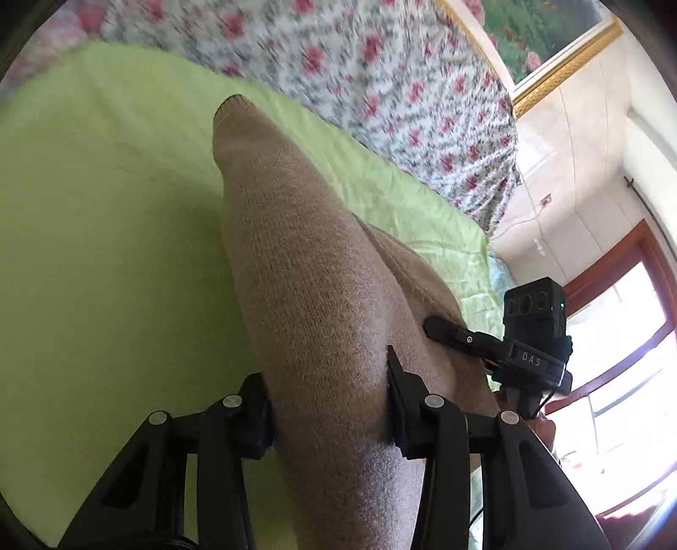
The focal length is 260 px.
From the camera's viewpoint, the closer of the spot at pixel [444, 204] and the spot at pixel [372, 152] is the spot at pixel [372, 152].
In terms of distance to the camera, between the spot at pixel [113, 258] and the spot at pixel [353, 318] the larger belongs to the spot at pixel [113, 258].
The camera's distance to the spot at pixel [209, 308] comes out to 18.4 cm.
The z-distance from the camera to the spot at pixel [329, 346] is 8.9 cm.
